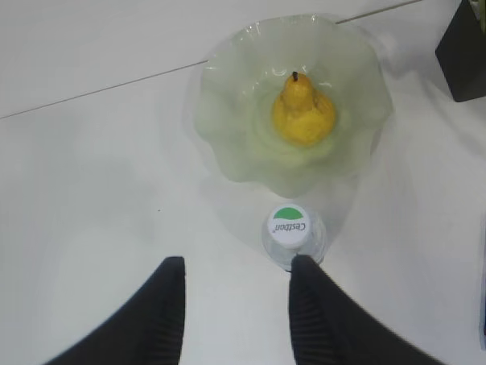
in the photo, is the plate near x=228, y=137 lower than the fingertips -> No.
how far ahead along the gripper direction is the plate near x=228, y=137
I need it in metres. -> 0.363 m.
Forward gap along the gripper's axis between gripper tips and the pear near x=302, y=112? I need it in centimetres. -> 32.2 cm.
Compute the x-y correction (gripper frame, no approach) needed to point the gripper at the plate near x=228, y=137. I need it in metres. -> Left: 0.005 m, down: 0.050 m.
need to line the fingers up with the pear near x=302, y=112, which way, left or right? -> Right.
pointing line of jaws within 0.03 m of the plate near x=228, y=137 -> No.
